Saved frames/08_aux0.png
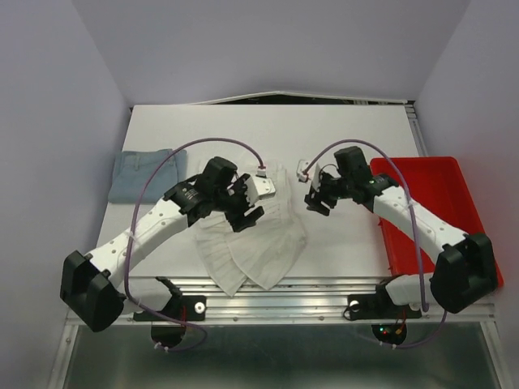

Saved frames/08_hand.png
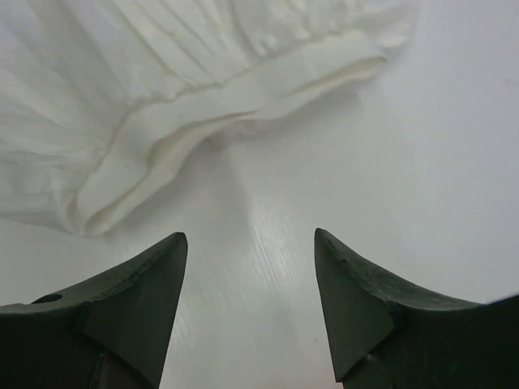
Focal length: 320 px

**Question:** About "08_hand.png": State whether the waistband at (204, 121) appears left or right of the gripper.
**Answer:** Left.

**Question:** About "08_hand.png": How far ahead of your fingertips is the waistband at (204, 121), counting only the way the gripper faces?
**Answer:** About 14.1 cm.

